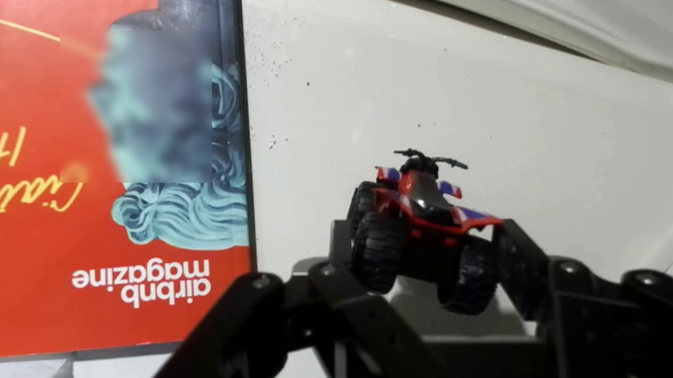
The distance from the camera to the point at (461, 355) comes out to 9.0 cm.
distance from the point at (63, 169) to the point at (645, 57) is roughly 34.1 cm
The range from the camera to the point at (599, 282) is 12.3 cm.
